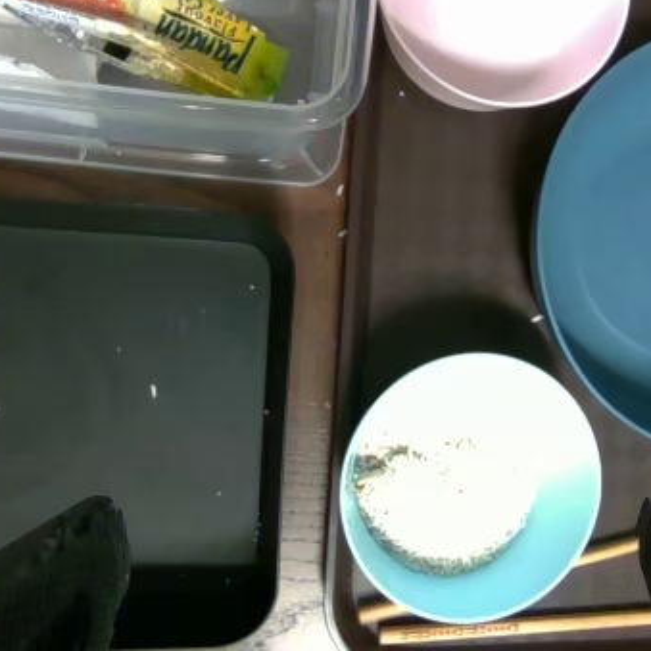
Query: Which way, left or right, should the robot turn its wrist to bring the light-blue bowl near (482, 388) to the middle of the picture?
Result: right
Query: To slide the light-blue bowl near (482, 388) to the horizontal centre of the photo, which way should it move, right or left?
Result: left
